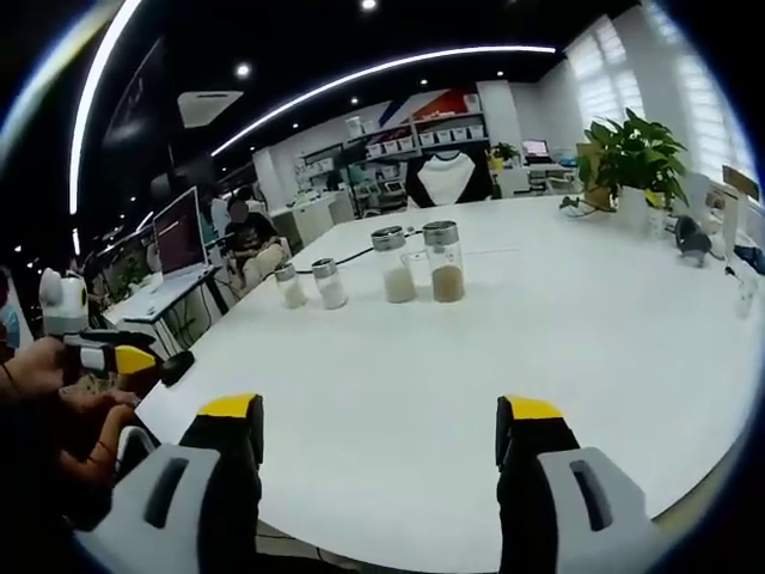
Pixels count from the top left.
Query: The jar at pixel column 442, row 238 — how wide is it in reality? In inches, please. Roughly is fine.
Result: 2 in.
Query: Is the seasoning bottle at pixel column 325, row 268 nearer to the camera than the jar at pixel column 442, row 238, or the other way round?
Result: The jar.
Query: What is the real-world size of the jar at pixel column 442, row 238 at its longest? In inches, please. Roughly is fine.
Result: 5 in.
